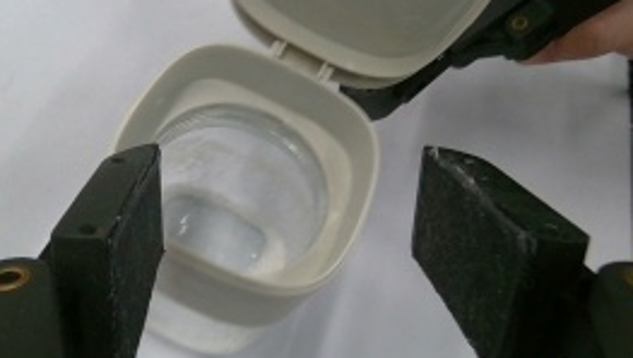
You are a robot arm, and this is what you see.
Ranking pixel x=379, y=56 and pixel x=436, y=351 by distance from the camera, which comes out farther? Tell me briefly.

Pixel x=436, y=351, it's more distant.

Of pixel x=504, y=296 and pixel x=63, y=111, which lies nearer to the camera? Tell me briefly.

Pixel x=504, y=296 is the nearer one.

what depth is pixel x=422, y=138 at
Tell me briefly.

I'd estimate 12.3 in.

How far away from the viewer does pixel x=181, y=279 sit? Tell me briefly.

Close to 5.4 in.

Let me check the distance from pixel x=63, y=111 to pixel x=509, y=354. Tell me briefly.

9.1 in or so.

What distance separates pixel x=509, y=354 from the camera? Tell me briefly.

3.2 in from the camera.

